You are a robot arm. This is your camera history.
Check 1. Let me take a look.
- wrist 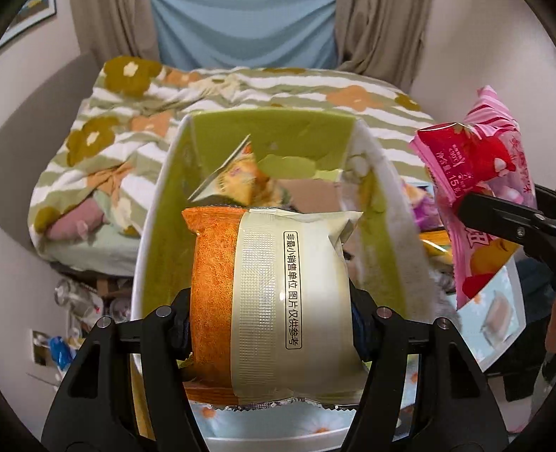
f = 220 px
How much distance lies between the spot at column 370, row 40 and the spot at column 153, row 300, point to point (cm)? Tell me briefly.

Close to 146.7 cm.

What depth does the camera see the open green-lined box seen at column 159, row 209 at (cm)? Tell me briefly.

18.6 cm from the camera.

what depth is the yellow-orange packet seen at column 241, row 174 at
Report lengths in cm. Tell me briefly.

I'd estimate 22.0 cm.

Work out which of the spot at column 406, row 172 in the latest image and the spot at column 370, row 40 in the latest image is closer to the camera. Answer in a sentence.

It looks like the spot at column 406, row 172 in the latest image is nearer.

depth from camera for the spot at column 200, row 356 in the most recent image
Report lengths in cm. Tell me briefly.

6.3 cm from the camera.

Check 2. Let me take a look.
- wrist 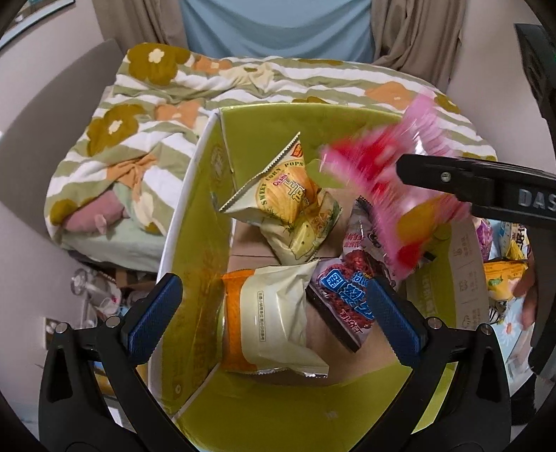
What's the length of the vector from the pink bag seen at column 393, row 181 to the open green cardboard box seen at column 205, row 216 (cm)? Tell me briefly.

Around 16.1 cm.

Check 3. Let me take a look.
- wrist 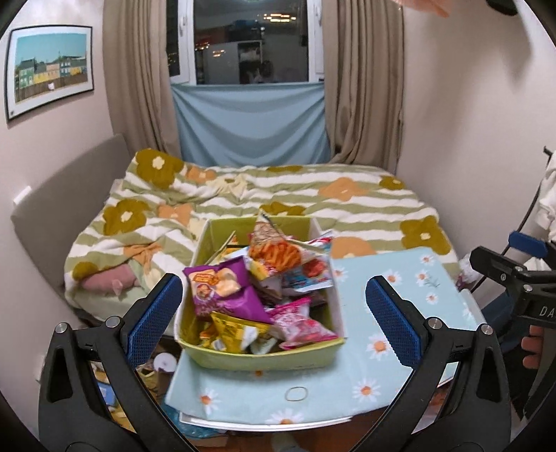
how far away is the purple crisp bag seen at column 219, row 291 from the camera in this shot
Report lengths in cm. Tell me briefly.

Roughly 28.6 cm.

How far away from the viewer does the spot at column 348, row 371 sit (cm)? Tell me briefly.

That's 32.2 cm.

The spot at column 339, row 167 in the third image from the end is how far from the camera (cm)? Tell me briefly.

It's 34.6 cm away.

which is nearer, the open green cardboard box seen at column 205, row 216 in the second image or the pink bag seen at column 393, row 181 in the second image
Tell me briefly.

Pretty sure it's the pink bag.

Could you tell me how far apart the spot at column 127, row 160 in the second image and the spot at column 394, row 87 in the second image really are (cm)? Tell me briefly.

roughly 109.8 cm

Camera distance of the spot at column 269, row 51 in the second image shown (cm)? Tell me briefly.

Around 106.5 cm.

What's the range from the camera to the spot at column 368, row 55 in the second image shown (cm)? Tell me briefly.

99.9 cm.

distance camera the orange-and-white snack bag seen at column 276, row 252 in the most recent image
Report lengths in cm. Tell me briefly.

Its depth is about 30.8 cm.

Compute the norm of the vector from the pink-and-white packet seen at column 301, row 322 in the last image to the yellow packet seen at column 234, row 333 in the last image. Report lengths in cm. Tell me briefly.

Somewhere around 10.1 cm.

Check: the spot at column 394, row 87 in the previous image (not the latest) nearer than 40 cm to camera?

no

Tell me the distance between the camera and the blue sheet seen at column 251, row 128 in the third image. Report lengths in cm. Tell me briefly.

That's 153.1 cm.

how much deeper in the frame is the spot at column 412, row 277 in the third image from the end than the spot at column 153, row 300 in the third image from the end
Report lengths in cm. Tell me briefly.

Depth difference is 2.8 cm.

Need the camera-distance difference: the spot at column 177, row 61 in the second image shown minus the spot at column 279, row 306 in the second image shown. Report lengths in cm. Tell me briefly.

48.1 cm more distance.

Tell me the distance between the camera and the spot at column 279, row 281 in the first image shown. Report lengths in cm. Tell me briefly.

It's roughly 7.6 cm from the lens.

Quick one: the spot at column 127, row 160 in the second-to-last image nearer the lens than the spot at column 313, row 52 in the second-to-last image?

yes

